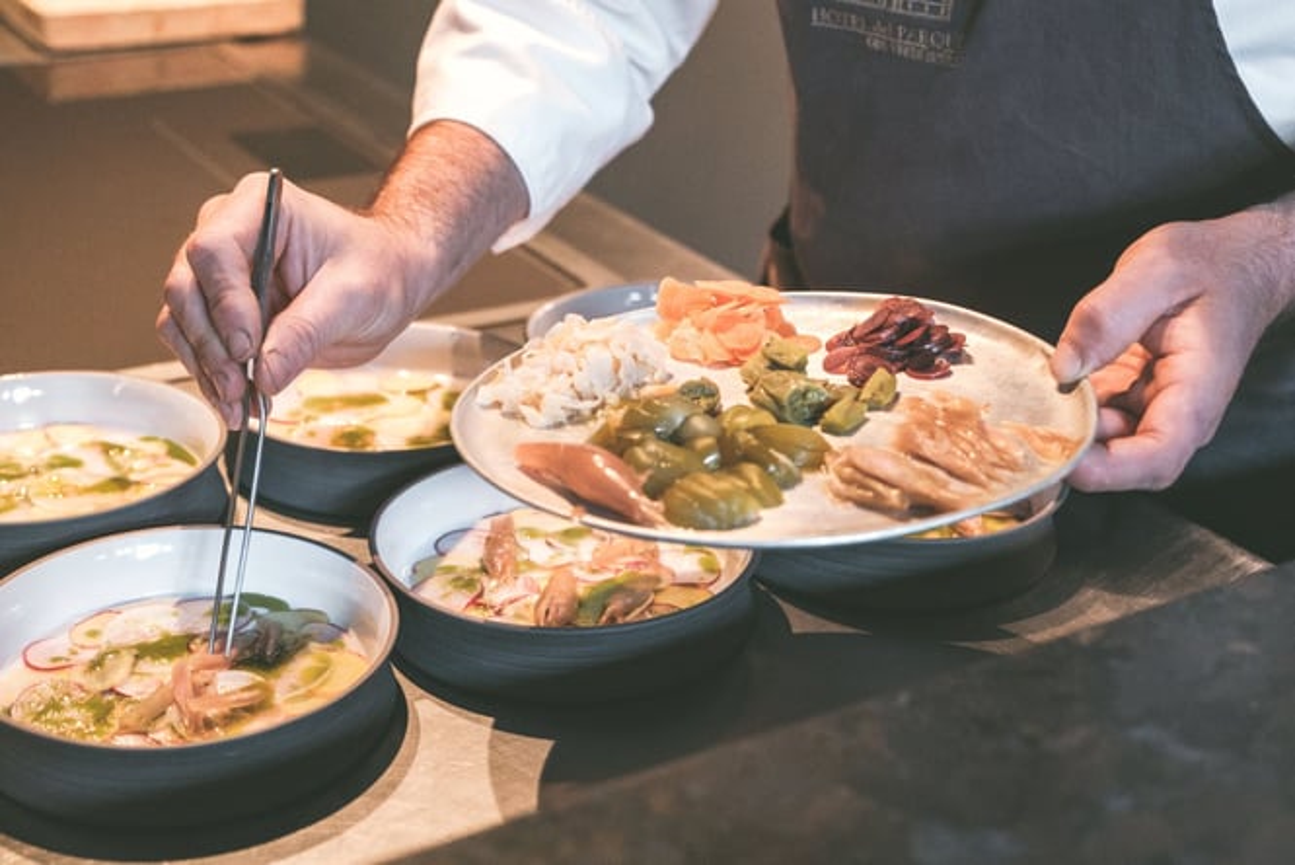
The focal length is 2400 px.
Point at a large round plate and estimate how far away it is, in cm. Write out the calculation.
Position in the image: (813, 503)
Edges: (468, 462), (1093, 398)
Size in pixels = √((1093 − 468)² + (462 − 398)²) = 628 px
Real size ≈ 29.2 cm
Distance from the camera = focal length × real size / size in pixels = 2400 × 29.2 / 628 = 111.6 cm
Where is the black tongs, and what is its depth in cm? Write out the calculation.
Position in the image: (261, 421)
Edges: (226, 651), (273, 168)
Size in pixels = √((273 − 226)² + (651 − 168)²) = 485 px
Real size ≈ 23.6 cm
Distance from the camera = focal length × real size / size in pixels = 2400 × 23.6 / 485 = 116.8 cm
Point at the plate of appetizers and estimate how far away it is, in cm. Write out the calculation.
Position in the image: (772, 419)
Edges: (450, 425), (1093, 413)
Size in pixels = √((1093 − 450)² + (425 − 413)²) = 643 px
Real size ≈ 29.5 cm
Distance from the camera = focal length × real size / size in pixels = 2400 × 29.5 / 643 = 110.1 cm
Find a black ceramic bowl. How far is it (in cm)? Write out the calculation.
Position in the image: (542, 645)
Edges: (378, 567), (729, 657)
Size in pixels = √((729 − 378)² + (657 − 567)²) = 362 px
Real size ≈ 17.0 cm
Distance from the camera = focal length × real size / size in pixels = 2400 × 17.0 / 362 = 112.7 cm
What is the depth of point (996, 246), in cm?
147.0
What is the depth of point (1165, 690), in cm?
81.5
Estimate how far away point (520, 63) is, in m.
1.48
